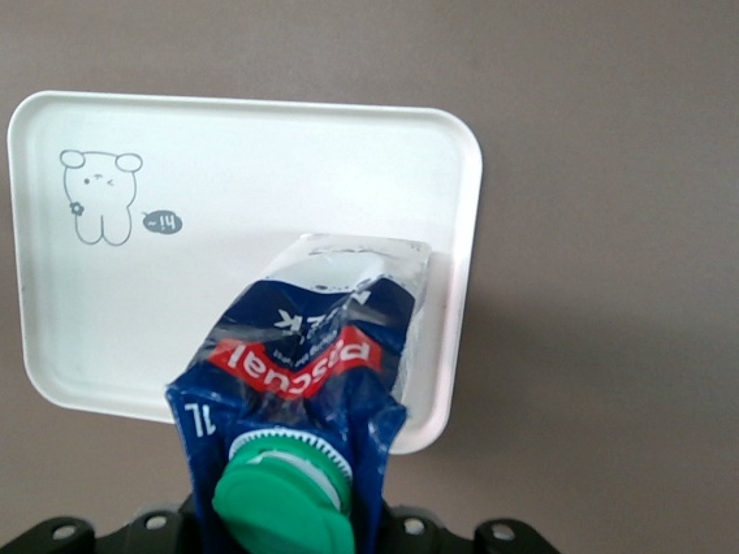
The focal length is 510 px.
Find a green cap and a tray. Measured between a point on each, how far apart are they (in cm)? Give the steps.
Green cap: pixel (284, 493), depth ~ 10.8 cm
Tray: pixel (156, 204), depth ~ 34.1 cm
Offset in the image plane ~ 15.0 cm
Depth offset = 34.1 - 10.8 = 23.3 cm
Distance = sqrt(offset in the image plane**2 + depth offset**2) = sqrt(15.0**2 + 23.3**2) = 27.7 cm
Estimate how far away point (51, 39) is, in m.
0.328
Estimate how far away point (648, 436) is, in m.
0.324
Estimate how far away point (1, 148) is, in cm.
34.9
